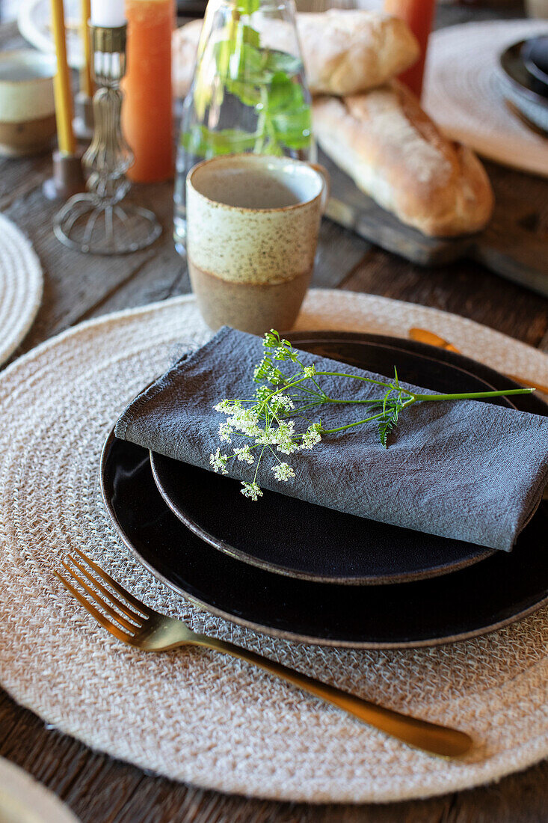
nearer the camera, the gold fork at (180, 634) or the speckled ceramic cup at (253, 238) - The gold fork.
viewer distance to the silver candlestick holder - 0.809 meters.
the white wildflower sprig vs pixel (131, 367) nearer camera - The white wildflower sprig.
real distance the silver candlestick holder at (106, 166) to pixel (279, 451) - 0.366 meters.
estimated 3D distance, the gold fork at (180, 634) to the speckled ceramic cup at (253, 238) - 0.232 meters.
